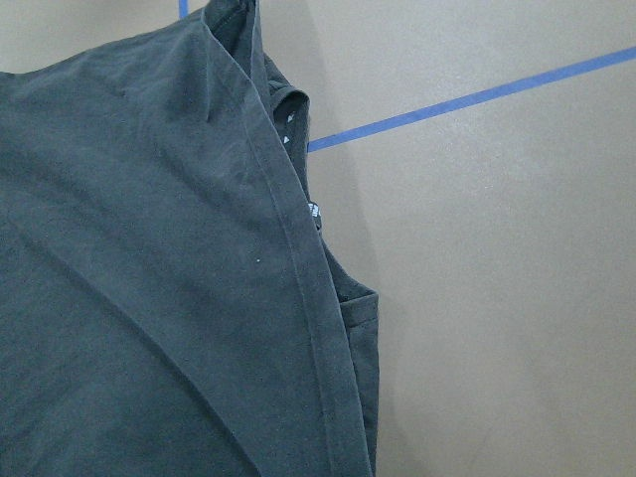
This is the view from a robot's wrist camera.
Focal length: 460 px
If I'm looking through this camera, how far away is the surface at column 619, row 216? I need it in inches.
11.1
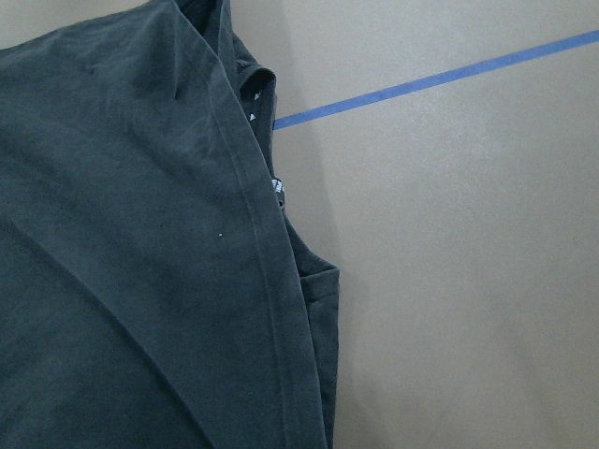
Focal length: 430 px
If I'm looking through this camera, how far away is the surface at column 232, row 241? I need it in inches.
11.4
